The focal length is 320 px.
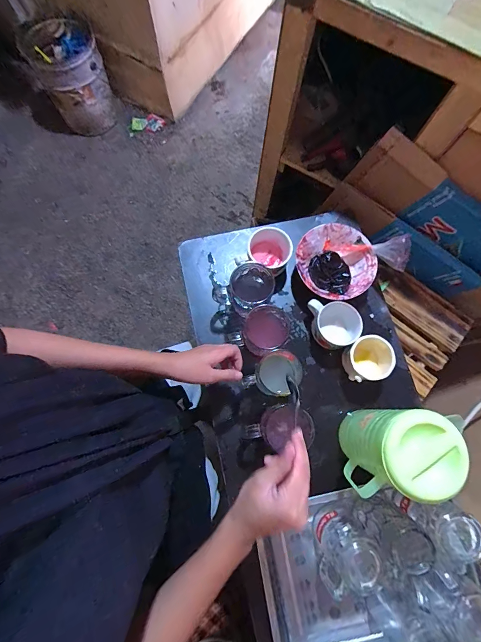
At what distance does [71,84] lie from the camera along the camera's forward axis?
4.561 ft

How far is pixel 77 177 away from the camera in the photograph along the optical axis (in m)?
1.596

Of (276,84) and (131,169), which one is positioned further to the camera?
(131,169)

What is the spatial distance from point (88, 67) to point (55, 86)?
20.6 centimetres

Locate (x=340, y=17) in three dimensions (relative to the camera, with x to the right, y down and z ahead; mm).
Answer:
(147, -447, 472)

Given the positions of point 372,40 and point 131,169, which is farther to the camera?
point 131,169

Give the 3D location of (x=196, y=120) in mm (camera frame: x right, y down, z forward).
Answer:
(-218, -989, 1578)

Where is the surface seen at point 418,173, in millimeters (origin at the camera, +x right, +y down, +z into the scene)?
(333, -276, 598)

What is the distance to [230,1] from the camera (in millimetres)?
1496

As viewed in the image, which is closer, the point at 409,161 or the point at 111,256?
the point at 409,161

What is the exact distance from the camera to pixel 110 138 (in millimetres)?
1617

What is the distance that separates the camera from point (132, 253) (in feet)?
4.851

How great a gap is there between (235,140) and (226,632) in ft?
6.195

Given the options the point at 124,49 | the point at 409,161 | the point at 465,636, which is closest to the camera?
the point at 465,636

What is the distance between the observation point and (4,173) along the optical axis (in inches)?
62.43

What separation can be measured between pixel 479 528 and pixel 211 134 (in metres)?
1.714

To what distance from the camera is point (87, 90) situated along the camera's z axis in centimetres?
142.1

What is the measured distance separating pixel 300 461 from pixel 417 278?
24.59 inches

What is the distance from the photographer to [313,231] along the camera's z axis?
0.626 metres

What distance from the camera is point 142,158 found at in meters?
1.561

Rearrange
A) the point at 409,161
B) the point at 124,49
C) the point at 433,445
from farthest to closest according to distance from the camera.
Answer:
the point at 124,49, the point at 409,161, the point at 433,445

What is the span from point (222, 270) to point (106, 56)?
1411 millimetres

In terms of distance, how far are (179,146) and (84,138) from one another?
0.524m
